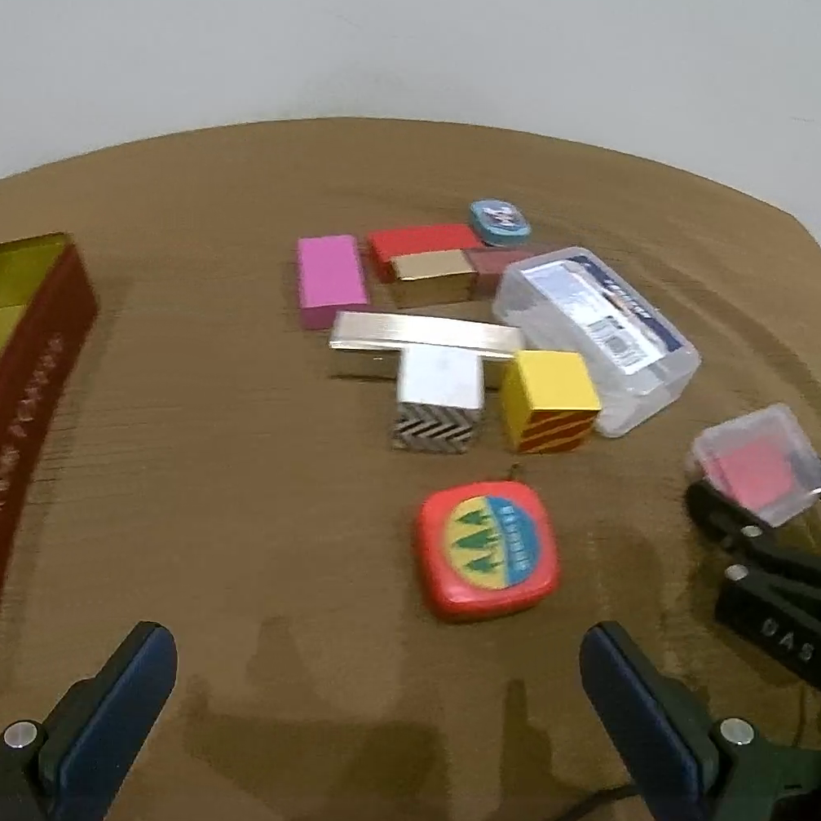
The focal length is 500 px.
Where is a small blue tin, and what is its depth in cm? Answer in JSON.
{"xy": [500, 221], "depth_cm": 23.4}
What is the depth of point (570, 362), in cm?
17.8
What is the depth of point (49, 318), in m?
0.183
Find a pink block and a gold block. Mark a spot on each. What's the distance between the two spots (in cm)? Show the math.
Pink block: at (328, 280), depth ≈ 21.5 cm
Gold block: at (432, 271), depth ≈ 21.7 cm
Offset in the image plane ≈ 4.8 cm
Depth offset = 21.7 - 21.5 = 0.2 cm
Straight-line distance = sqrt(offset in the image plane^2 + depth offset^2) = sqrt(4.8^2 + 0.2^2) = 4.8 cm
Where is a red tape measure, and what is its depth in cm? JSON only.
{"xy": [487, 549], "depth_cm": 15.5}
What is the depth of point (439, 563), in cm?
15.3
